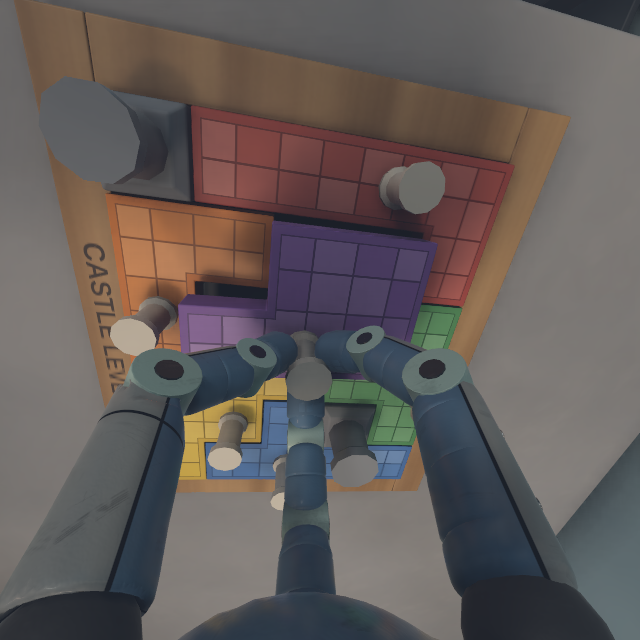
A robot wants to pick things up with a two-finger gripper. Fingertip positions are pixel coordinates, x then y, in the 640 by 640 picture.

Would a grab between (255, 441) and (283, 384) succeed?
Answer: No

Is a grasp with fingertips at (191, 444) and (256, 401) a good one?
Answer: Yes

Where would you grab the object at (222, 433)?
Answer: [[199, 425], [263, 434]]

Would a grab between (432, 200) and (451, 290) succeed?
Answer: No

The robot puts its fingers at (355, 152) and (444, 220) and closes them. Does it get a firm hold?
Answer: Yes

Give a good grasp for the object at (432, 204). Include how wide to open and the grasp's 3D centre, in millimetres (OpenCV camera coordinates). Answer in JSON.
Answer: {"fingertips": [[397, 234], [407, 137]], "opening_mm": 43, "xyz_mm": [40, -64, 137]}

